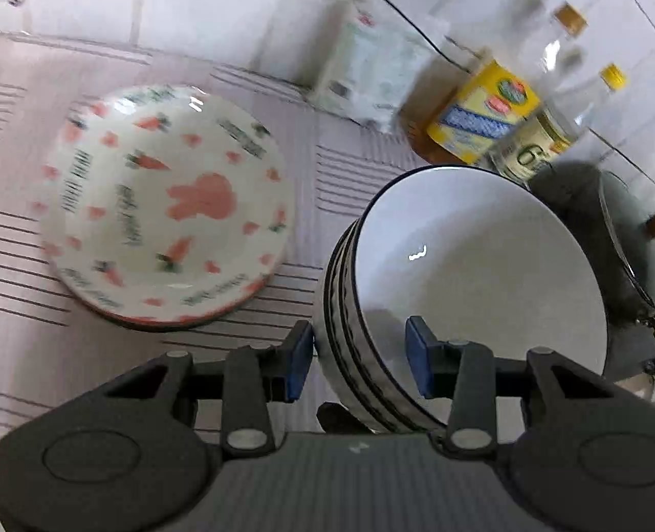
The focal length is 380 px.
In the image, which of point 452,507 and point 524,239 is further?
point 524,239

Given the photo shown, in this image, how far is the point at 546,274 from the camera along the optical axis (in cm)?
17.1

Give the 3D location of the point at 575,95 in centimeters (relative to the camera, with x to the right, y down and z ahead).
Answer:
(30.0, -20.6, 35.9)

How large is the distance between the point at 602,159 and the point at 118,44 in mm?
793

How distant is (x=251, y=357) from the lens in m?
0.10

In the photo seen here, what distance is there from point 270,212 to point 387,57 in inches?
7.96

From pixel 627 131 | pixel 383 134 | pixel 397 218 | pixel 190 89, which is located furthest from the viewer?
pixel 627 131

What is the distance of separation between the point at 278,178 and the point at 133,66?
218mm

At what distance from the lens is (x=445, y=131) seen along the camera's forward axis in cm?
41.1

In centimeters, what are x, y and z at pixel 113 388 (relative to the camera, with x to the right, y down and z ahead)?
(-5.0, 2.9, 7.5)

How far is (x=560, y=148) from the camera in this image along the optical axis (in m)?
0.41

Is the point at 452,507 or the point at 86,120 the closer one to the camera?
the point at 452,507

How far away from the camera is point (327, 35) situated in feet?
1.17

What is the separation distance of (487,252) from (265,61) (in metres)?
0.33

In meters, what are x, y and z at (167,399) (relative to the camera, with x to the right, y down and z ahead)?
(-0.034, 0.028, 0.072)

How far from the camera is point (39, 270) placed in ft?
0.74

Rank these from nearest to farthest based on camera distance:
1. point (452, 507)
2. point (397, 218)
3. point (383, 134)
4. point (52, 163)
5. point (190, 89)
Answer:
point (452, 507)
point (397, 218)
point (52, 163)
point (190, 89)
point (383, 134)

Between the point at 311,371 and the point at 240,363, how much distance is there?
0.20 meters

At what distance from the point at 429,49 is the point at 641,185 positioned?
70.1cm

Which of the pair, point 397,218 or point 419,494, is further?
point 397,218

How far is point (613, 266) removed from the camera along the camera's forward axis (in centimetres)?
44.4

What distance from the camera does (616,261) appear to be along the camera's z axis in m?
0.44

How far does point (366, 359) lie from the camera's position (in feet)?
0.39
